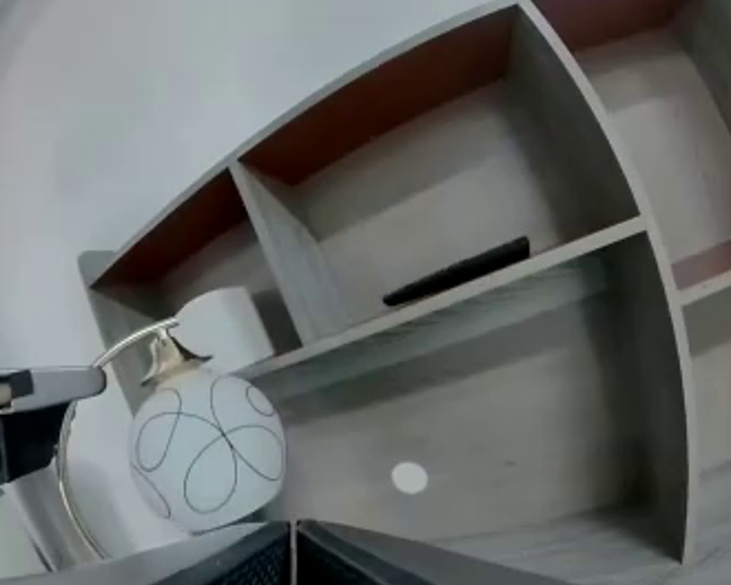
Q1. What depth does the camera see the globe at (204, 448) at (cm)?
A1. Roughly 17.5 cm.

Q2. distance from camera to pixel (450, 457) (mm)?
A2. Depth: 401 mm.

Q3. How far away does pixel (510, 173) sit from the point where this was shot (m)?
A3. Pixel (510, 173) sits about 0.377 m away.

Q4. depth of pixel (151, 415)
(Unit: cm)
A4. 18.3 cm or so.

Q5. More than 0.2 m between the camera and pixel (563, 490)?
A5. yes

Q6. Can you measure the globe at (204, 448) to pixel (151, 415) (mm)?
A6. Just about 47 mm.

